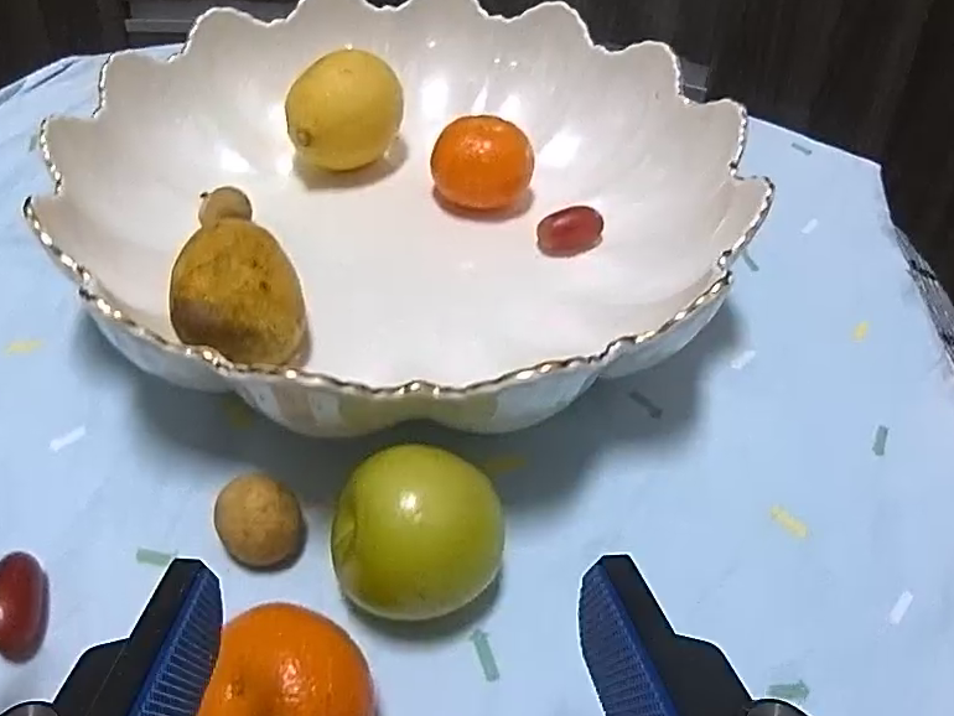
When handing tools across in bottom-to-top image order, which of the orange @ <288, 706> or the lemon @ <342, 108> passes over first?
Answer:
The orange.
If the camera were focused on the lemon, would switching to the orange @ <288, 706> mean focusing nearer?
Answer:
Yes.
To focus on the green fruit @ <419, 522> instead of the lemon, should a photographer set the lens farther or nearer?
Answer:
Nearer.
